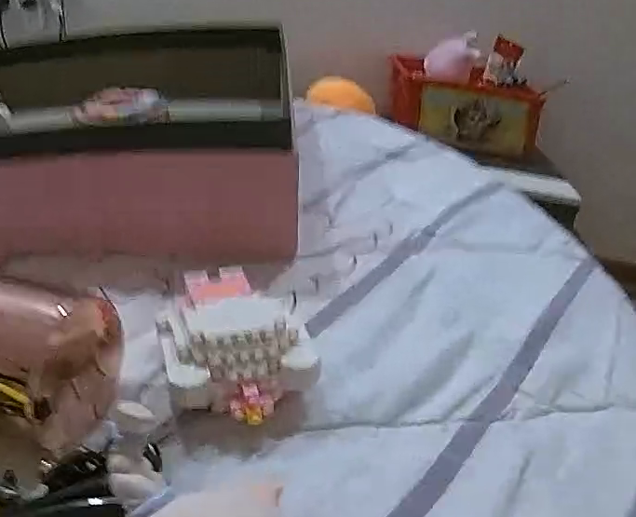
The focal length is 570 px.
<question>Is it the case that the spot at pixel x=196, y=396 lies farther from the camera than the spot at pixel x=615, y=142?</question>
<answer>no</answer>
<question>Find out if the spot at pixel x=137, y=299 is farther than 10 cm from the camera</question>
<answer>yes</answer>
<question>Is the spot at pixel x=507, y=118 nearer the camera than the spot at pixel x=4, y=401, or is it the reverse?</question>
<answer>spot at pixel x=4, y=401</answer>
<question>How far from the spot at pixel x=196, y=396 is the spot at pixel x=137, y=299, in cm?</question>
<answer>6.9</answer>
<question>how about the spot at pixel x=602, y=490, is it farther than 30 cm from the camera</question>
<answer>no</answer>
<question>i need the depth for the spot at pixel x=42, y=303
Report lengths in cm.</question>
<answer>13.7</answer>
